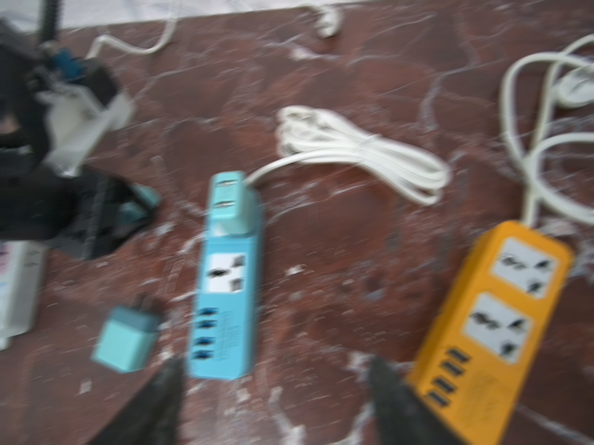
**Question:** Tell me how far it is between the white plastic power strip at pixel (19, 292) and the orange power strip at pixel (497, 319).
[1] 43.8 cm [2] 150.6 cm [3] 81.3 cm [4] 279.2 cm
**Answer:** [1]

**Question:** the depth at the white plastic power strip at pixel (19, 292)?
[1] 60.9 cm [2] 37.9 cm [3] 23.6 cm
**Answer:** [3]

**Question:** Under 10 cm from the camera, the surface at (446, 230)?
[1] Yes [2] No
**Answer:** [2]

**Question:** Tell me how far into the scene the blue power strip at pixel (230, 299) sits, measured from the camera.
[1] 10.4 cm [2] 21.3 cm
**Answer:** [2]

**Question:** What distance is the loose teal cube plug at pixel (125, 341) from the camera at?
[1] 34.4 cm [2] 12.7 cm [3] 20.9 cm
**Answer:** [3]

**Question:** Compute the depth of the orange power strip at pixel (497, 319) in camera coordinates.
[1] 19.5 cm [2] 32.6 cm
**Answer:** [1]

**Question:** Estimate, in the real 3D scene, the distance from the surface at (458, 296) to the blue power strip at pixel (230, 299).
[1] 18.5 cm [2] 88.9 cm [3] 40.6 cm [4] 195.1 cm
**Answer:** [1]

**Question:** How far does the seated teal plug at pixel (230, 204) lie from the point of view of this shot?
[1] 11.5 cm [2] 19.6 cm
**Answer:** [2]

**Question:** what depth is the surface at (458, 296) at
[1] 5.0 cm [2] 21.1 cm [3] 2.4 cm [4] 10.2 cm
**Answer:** [2]

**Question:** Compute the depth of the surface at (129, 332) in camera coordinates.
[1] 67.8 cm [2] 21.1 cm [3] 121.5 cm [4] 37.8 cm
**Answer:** [2]

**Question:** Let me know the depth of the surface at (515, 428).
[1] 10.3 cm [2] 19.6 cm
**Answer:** [2]

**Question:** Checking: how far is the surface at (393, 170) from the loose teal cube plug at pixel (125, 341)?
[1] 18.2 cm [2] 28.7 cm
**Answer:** [2]

